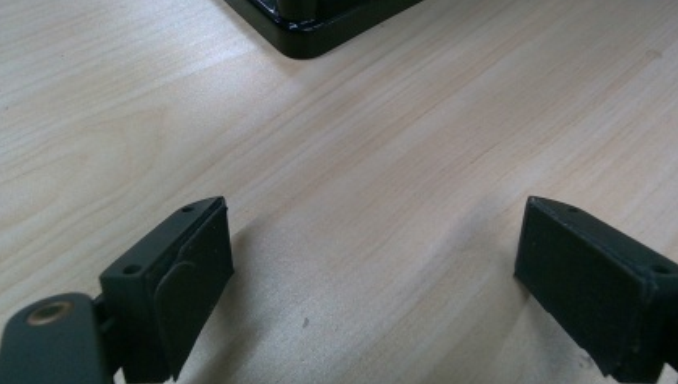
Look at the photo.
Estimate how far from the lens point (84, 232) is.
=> 10.7 centimeters
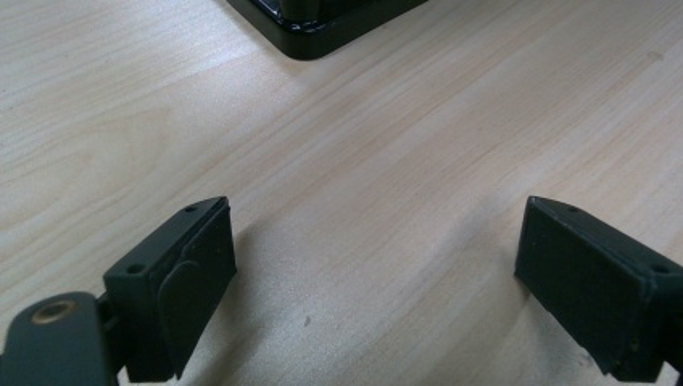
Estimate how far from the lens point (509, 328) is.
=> 9.5 centimeters
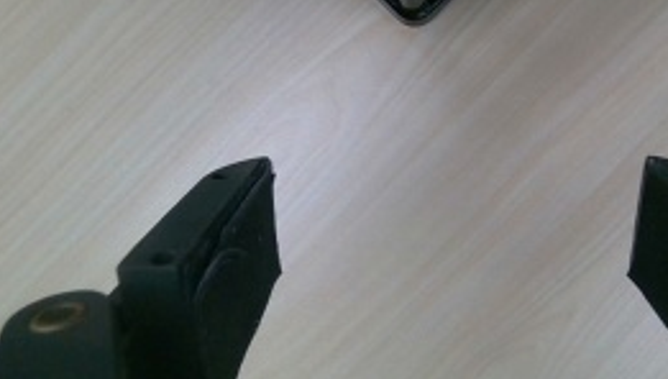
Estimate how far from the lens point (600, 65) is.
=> 28.8 centimeters
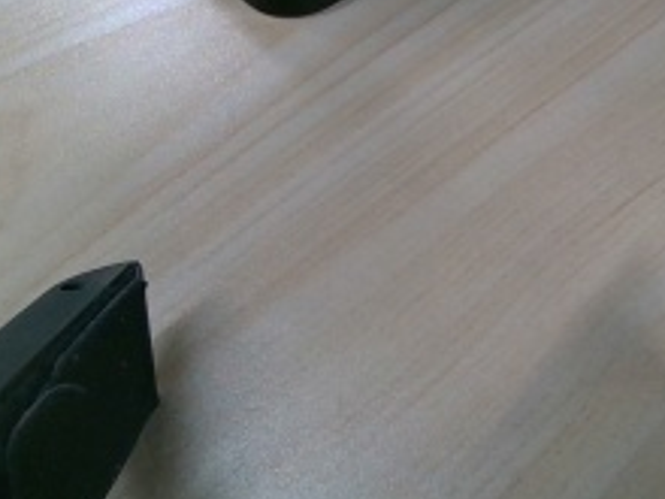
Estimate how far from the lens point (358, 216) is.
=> 11.7 centimeters
